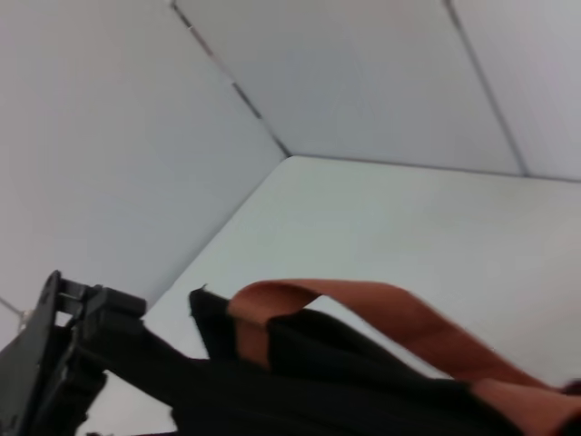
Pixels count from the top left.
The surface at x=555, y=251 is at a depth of 43 centimeters.
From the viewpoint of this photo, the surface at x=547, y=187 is 48 centimeters away.
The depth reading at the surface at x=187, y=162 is 77 centimeters.
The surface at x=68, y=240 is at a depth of 69 centimeters.
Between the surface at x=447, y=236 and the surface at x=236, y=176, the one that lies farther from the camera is the surface at x=236, y=176.
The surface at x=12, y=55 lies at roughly 62 centimeters from the camera.
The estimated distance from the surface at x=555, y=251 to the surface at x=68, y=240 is 55 centimeters.
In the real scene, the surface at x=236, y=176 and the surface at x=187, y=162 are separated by 8 centimeters, point to point.
